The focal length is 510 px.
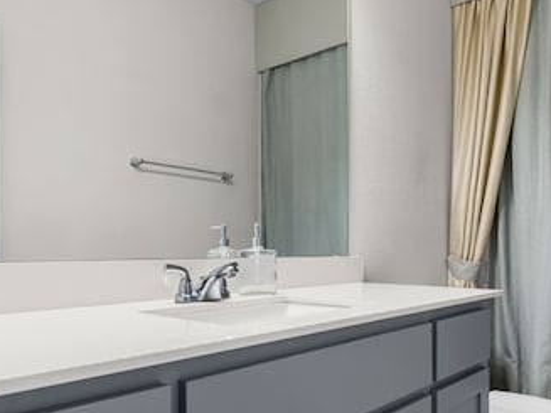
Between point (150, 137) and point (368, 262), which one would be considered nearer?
point (150, 137)

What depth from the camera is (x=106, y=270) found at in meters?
1.24

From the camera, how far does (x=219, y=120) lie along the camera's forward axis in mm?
1484

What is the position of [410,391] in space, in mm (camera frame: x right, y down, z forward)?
(305, 419, 1092)

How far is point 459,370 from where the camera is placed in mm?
1268

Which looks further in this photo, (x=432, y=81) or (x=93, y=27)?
(x=432, y=81)

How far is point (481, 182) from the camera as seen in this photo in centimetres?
215

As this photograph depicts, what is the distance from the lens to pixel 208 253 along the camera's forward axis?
143cm

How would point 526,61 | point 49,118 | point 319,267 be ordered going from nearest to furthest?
point 49,118
point 319,267
point 526,61

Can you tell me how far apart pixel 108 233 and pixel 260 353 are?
0.57 meters

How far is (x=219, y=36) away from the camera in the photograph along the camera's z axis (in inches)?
59.5

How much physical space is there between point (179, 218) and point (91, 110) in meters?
0.32

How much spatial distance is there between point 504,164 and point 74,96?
5.65 ft

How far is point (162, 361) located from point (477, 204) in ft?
5.95

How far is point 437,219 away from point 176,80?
1349mm

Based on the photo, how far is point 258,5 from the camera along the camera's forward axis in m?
1.60

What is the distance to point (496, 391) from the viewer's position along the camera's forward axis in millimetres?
1922

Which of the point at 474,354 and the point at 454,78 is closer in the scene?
the point at 474,354

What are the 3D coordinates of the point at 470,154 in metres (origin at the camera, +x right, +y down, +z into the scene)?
(0.88, -0.23, 2.21)

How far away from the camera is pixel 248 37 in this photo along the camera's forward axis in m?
1.56

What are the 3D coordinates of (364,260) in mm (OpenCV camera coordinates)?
(342, 204, 1884)

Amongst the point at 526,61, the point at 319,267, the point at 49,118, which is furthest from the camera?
the point at 526,61

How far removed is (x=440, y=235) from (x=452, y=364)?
3.59 feet
